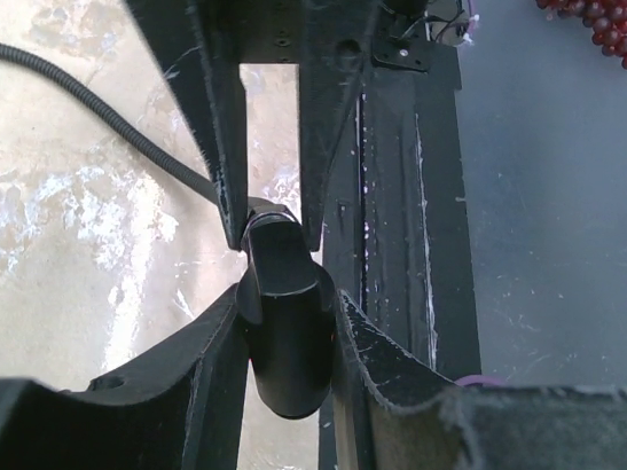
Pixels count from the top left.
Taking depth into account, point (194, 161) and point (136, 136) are 0.054 m apart.
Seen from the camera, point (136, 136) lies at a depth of 0.403 m.
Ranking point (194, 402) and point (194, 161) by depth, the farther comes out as point (194, 161).
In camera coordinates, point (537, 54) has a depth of 0.578 m.
